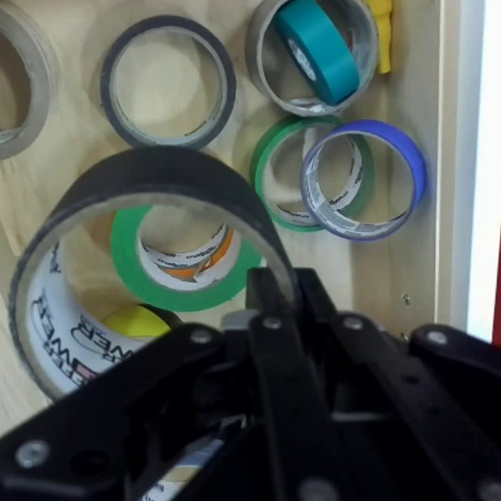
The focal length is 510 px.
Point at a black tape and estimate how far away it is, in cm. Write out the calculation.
Location: (197, 138)
Edges: (100, 79), (236, 83)
Size in pixels = √((236 − 100)² + (83 − 79)²) = 136 px
Real size ≈ 9.3 cm
Distance from the camera = focal length × real size ÷ size in pixels = 510 × 9.3 ÷ 136 = 34.9 cm
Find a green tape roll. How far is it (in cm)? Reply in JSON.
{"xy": [354, 195], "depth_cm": 39.8}
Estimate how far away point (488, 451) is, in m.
0.077
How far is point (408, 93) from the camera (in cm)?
35.1
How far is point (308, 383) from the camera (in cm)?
9.7
